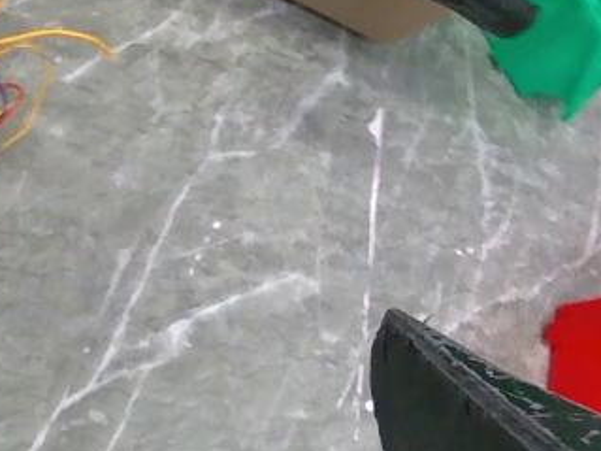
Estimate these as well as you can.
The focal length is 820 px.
[request] Compute the depth of the table at 219,259 in camera coordinates.
[reply] roughly 403 mm
[request] Work out how far point 340,38 is from the table at 219,259.
[reply] roughly 170 mm
[request] Is the separation between point 187,317 and the camera under 200 mm? Answer yes or no.
[reply] no
[request] Relative to the camera, is point 134,244 farther off than point 277,21? Answer yes or no.
[reply] no
[request] What's the distance from my viewpoint to point 558,172?
[reply] roughly 597 mm
